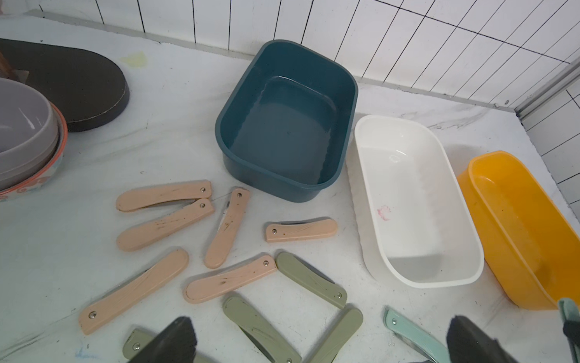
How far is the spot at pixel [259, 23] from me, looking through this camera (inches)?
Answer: I'd estimate 18.4 in.
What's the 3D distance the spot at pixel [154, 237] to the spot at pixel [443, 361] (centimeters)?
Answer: About 37.3 cm.
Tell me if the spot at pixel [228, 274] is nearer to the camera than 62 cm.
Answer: yes
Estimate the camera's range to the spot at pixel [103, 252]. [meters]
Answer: It's about 0.289 m away.
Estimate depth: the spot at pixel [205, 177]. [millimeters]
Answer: Its depth is about 352 mm.
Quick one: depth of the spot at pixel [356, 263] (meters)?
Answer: Approximately 0.349 m.
